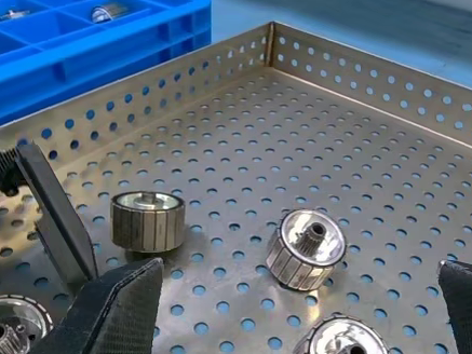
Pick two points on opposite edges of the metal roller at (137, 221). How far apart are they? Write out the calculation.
True span ≈ 3.4 cm
Opposite edges: (112, 221), (184, 221)
Span in the image = 184 - 112 = 72 px
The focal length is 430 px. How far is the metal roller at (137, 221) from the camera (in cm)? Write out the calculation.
Depth = focal length * true span / span in the image = 430 * 3.4 / 72 = 20.3 cm
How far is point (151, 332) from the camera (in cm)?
9.3
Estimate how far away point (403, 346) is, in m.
0.191
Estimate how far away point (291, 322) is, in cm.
19.7
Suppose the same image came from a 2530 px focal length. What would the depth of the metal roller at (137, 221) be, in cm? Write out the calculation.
Depth = focal length * true span / span in the image = 2530 * 3.4 / 72 = 119.5 cm
